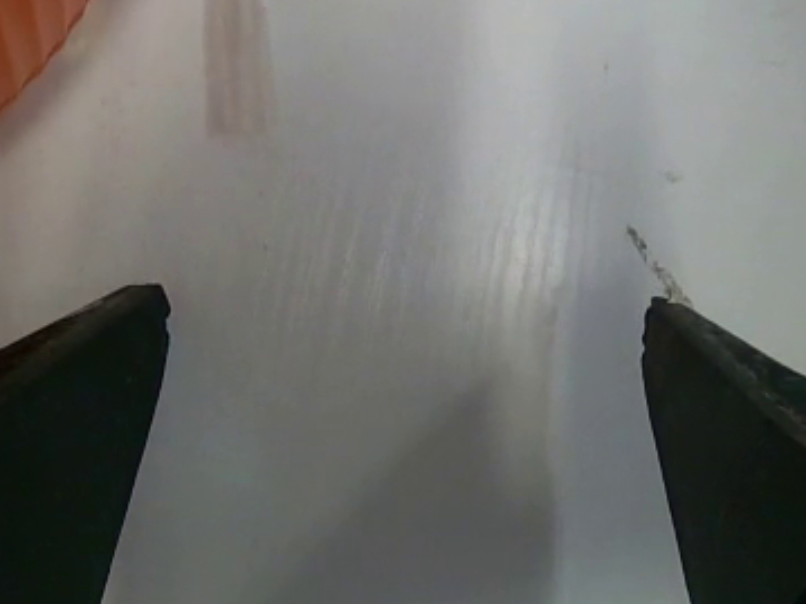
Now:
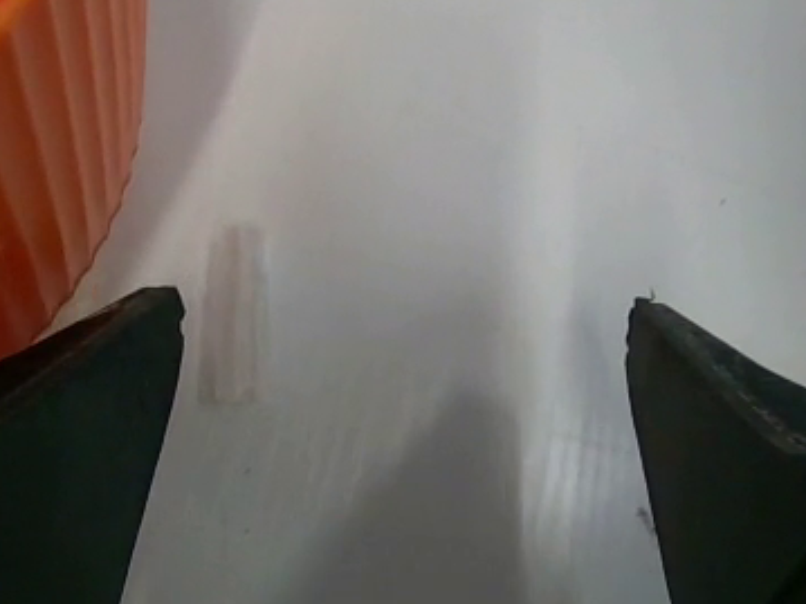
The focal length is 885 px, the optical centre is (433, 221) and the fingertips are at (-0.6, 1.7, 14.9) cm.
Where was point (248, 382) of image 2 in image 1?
[258, 114]
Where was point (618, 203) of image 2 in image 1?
out of view
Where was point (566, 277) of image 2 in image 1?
[551, 18]
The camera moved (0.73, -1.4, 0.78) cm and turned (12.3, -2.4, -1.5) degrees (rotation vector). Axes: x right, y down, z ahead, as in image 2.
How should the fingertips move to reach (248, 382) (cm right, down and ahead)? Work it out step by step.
In image 1: (258, 114)
Lens distortion: small
Without the rotation = (258, 114) rotated by (-12.3, 2.4, 1.5) degrees = (297, 301)
Disparity in y = 301 - 382 = -81 px
Pixels from centre = 301 - 221 = 80 px
Depth = (focal length · move down - pixels from centre · move ahead) / disparity = (885 · (-1.4) - 80 · 0.78) / (-81) = (-1239 - 62.4) / (-81) = -1301.4 / (-81) = 16.1 cm
Right of the camera = (x - centre x) · depth / focal length = (248 - 433) · 16.1 / 885 = -3.4 cm
Down from the camera = (y - centre y) · depth / focal length = (382 - 221) · 16.1 / 885 = 2.9 cm
From the fingertips = (right, down, depth) - fingertips = (-3.4, 2.9, 16.1) - (-0.6, 1.7, 14.9) = (-2.8, 1.2, 1.2) cm
Between the fingers? maybe
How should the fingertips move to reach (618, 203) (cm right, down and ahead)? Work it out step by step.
In image 1: out of view, so can't triangulate
Estimated depth ≈ 20.1 cm
Right of the camera = (x - centre x) · depth / focal length = (618 - 433) · 20.1 / 885 = 4.2 cm
Down from the camera = (y - centre y) · depth / focal length = (203 - 221) · 20.1 / 885 = -0.4 cm
From the fingertips = (right, down, depth) - fingertips = (4.2, -0.4, 20.1) - (-0.6, 1.7, 14.9) = (4.8, -2.1, 5.2) cm
Between the fingers? no
